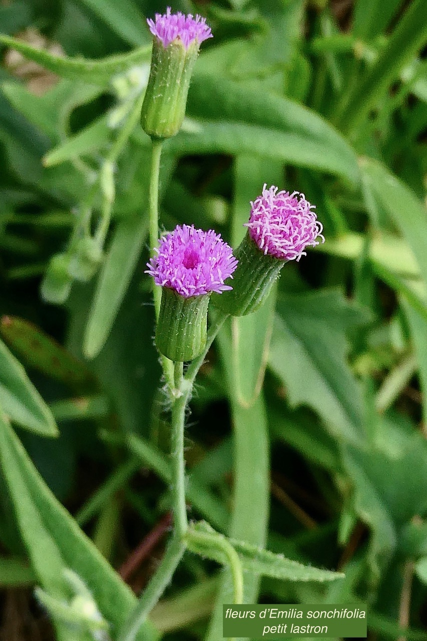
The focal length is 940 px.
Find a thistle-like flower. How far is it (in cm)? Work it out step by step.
Location: (187, 288)
Opposite edges: (175, 359), (198, 230)
Size in pixels = sqrt((198 - 175)^2 + (359 - 230)^2) = 131 px
Physical size ≈ 1.2 cm
Distance = focal length * physical size / size in pixels = 940 * 1.2 / 131 = 8.6 cm
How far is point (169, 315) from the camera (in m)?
0.09
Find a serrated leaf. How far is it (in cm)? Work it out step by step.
Location: (259, 559)
Opposite edges: (188, 537), (342, 577)
Size in pixels = sqrt((342 - 188)^2 + (577 - 537)^2) = 159 px
Physical size ≈ 1.7 cm
Distance = focal length * physical size / size in pixels = 940 * 1.7 / 159 = 10.1 cm
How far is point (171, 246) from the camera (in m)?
0.09
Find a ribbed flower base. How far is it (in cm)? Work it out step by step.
Location: (168, 88)
Opposite edges: (156, 137), (178, 39)
Size in pixels = sqrt((178 - 156)^2 + (137 - 39)^2) = 100 px
Physical size ≈ 1.1 cm
Distance = focal length * physical size / size in pixels = 940 * 1.1 / 100 = 10.3 cm
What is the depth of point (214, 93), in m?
0.14
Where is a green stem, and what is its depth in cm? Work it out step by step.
Location: (154, 240)
Opposite edges: (152, 140), (169, 392)
Size in pixels = sqrt((169 - 152)^2 + (392 - 140)^2) = 253 px
Physical size ≈ 2.6 cm
Distance = focal length * physical size / size in pixels = 940 * 2.6 / 253 = 9.7 cm
